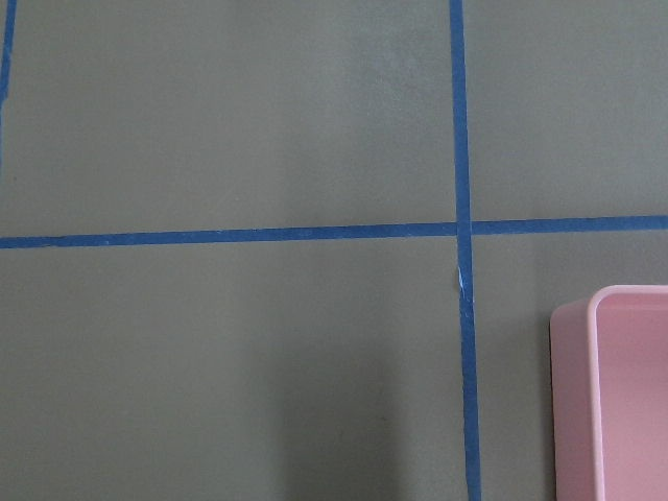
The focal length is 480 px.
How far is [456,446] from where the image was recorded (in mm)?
344

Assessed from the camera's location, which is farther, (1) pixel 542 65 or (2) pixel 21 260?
(2) pixel 21 260

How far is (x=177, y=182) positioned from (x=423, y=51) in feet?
0.73

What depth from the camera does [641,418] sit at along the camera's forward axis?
12.85 inches

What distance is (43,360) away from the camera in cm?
39.7

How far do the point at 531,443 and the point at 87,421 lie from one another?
1.115 feet

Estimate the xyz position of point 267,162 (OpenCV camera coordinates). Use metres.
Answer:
(-0.054, -0.070, 0.389)

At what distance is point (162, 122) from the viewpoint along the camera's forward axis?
1.332 feet

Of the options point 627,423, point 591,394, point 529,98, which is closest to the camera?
point 591,394

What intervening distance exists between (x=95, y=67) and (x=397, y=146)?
0.898 feet

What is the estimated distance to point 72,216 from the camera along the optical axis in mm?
409

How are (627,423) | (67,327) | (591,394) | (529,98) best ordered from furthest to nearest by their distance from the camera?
(67,327) > (529,98) > (627,423) > (591,394)

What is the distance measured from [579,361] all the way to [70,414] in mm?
377

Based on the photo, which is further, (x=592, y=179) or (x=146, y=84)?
(x=146, y=84)

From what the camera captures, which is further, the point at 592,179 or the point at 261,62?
the point at 261,62

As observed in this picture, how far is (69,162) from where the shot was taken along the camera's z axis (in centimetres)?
41.5

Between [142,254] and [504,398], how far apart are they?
0.30 m

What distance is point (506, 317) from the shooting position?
1.145 ft

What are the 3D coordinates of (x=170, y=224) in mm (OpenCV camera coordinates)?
(-135, -20, 395)

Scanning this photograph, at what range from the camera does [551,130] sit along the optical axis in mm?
359

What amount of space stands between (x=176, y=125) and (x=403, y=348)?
10.17 inches

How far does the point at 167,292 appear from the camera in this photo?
0.39 m

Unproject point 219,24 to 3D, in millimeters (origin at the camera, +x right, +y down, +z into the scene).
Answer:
(-98, -190, 408)
